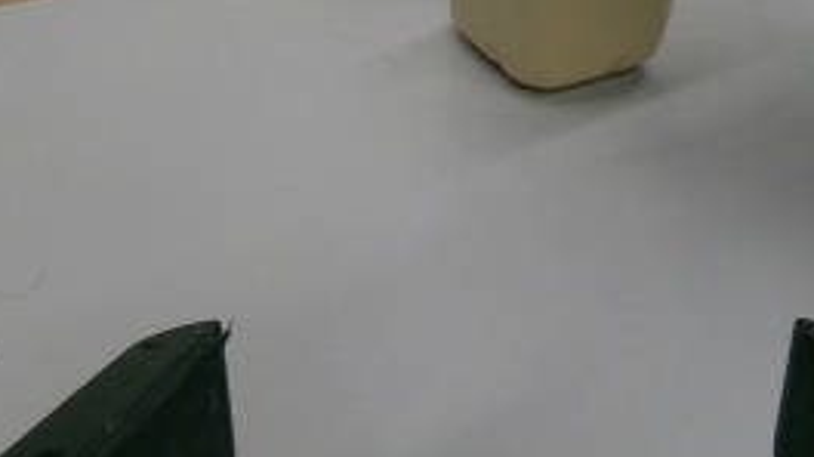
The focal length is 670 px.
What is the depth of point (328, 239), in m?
0.233
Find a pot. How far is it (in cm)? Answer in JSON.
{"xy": [575, 7], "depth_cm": 26.4}
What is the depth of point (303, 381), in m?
0.195
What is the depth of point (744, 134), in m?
0.291
